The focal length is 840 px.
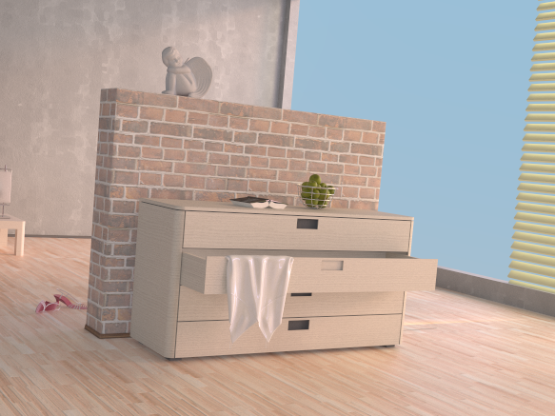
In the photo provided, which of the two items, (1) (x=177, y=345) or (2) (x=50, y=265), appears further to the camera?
(2) (x=50, y=265)

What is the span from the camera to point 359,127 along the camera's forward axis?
13.8 ft

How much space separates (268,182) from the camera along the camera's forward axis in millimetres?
3963

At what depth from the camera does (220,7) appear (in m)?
7.75

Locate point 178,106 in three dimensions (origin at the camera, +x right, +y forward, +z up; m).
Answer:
(-0.43, 3.70, 0.44)

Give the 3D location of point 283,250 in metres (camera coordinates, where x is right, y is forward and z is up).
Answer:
(0.03, 3.67, -0.19)

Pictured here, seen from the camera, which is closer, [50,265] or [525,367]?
[525,367]

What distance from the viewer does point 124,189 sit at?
3614 mm

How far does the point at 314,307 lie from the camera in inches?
142

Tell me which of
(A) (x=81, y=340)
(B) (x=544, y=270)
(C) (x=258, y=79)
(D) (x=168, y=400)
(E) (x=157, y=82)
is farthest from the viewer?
(C) (x=258, y=79)

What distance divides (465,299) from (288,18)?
363 cm

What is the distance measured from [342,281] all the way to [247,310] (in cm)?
45

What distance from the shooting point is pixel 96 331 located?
366 centimetres

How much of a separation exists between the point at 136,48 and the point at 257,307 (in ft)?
15.4

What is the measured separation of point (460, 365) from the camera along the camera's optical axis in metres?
3.63

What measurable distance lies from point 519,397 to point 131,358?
1.51 m

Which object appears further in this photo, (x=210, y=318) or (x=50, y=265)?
(x=50, y=265)

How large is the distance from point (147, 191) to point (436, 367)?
1.45 metres

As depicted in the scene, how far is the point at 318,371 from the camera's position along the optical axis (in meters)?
3.33

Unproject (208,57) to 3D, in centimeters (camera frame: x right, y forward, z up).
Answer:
(-62, 774, 136)

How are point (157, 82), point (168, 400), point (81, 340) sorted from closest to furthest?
point (168, 400), point (81, 340), point (157, 82)

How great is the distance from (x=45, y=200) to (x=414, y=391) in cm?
473

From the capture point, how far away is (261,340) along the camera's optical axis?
349 cm
